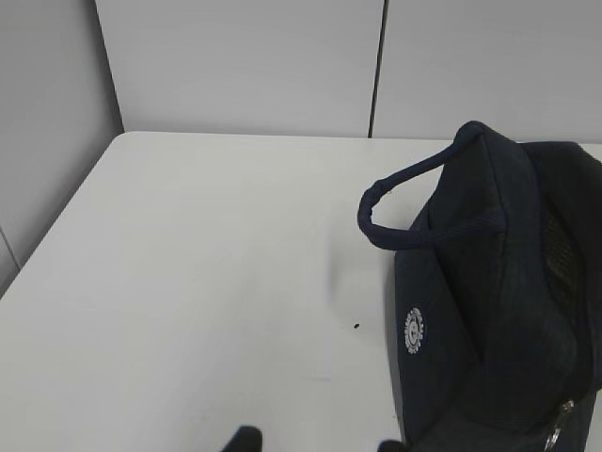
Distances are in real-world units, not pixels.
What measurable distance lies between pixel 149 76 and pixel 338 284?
0.412m

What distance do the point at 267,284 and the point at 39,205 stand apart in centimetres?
30.1

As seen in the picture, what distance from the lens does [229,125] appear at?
70.5 centimetres

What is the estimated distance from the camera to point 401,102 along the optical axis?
0.675m

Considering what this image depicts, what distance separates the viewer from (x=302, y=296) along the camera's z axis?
0.463m

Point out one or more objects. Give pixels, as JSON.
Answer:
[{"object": "small white round emblem", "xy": [413, 330]}]

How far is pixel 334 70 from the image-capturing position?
0.640 metres

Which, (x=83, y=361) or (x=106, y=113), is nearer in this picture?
(x=83, y=361)

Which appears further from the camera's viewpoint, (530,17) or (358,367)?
(530,17)

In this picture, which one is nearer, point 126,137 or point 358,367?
point 358,367

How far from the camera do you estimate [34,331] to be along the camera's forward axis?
1.420 feet

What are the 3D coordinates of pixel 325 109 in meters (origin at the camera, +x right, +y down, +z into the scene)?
(0.036, -0.148, 0.678)

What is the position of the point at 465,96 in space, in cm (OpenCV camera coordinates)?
(23.5, -16.3, 66.6)

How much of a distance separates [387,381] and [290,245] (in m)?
0.179

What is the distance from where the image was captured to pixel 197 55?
63.6 centimetres

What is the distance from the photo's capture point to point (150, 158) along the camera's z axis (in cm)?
62.7

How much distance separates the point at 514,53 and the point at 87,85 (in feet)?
1.909

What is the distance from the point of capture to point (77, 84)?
0.618 metres
